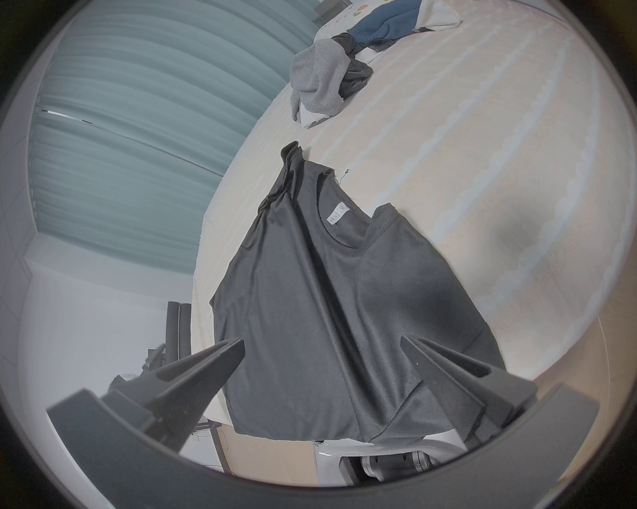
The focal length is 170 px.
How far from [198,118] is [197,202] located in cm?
81.0

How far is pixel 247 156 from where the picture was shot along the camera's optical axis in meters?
0.737

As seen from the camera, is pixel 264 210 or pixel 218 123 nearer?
pixel 264 210

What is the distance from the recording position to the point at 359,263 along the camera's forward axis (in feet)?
0.605

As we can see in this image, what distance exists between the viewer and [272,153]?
1.549 feet

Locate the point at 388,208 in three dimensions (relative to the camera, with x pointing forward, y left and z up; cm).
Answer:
(15.4, -6.7, 4.4)

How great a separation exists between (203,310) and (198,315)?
104 millimetres

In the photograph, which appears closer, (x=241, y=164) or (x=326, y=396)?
(x=326, y=396)

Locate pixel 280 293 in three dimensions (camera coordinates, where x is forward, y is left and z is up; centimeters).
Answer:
(26.9, 6.0, -6.3)

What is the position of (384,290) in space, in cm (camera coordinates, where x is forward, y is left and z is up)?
(15.6, -6.3, -3.4)

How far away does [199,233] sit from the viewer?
175.9 cm

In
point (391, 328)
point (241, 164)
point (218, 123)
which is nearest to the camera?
point (391, 328)

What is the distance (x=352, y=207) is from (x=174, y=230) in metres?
2.175

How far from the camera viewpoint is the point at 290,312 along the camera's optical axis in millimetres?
244

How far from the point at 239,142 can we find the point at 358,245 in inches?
61.67

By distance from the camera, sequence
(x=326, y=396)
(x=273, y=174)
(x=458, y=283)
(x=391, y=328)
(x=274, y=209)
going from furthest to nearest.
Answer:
(x=273, y=174)
(x=274, y=209)
(x=326, y=396)
(x=391, y=328)
(x=458, y=283)

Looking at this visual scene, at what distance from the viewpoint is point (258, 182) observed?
0.480m

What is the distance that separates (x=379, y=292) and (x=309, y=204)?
17.4cm

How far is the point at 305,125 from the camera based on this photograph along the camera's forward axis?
33.9 centimetres

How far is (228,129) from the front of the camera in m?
1.100

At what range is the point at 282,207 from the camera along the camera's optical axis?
30.7 centimetres

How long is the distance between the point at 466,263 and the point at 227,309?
1.585 feet

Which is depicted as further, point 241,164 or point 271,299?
point 241,164
